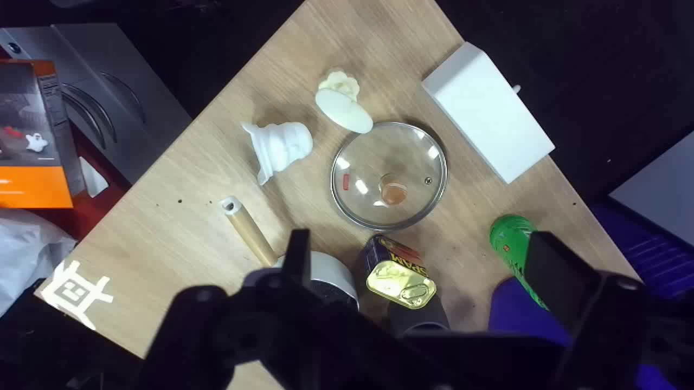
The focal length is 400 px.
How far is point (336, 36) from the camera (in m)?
0.491
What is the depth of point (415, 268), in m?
0.565
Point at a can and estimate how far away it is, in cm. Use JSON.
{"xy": [398, 280], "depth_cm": 55.7}
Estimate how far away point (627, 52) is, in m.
1.262
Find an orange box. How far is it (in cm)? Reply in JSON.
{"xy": [34, 188], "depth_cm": 68.1}
